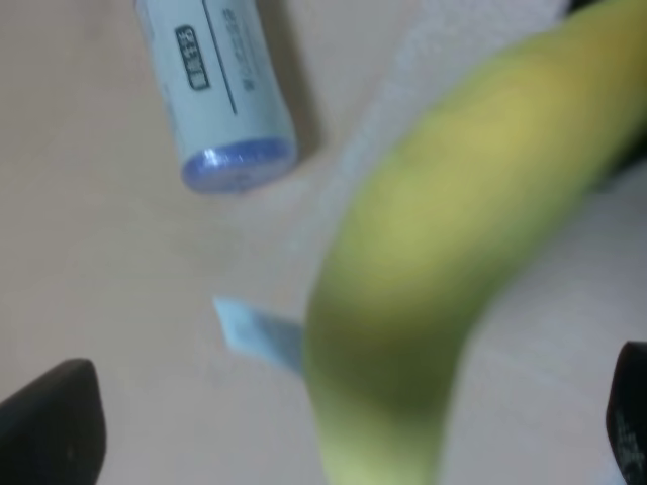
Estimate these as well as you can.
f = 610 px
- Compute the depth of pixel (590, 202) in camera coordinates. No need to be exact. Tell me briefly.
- Pixel (590, 202) lies at roughly 13 inches from the camera.
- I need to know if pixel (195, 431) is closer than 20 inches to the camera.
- Yes
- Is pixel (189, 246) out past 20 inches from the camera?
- No
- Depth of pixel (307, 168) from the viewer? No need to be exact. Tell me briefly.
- Along the camera's viewing axis, pixel (307, 168) is 14 inches out.
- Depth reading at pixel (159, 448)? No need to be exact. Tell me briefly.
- From where the picture was taken, pixel (159, 448) is about 13 inches away.
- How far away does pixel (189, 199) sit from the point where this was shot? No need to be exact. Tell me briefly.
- Looking through the camera, pixel (189, 199) is about 14 inches away.
